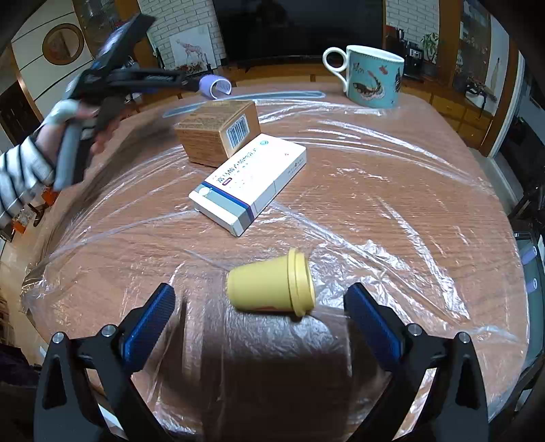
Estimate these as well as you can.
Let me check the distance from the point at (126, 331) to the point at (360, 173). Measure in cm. 19.3
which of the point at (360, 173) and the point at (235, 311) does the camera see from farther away point at (360, 173)
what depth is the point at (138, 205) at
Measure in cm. 18.5
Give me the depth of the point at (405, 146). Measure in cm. 17.7
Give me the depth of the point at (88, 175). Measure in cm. 25.5
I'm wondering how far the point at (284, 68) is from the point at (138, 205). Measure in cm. 157.7
